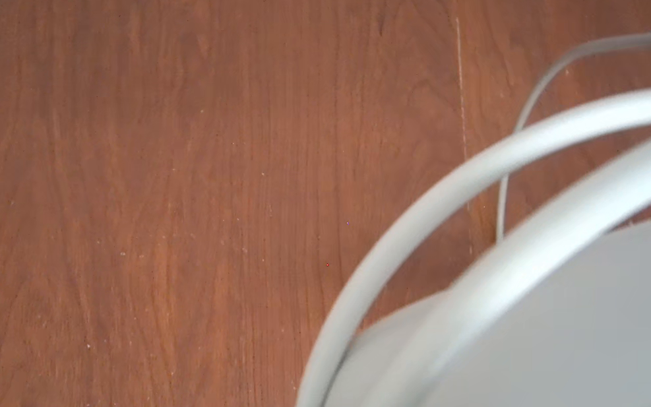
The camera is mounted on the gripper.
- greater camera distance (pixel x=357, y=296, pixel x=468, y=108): pixel x=468, y=108
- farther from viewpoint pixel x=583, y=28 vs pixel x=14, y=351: pixel x=583, y=28
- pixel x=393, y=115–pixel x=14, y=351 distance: 250mm
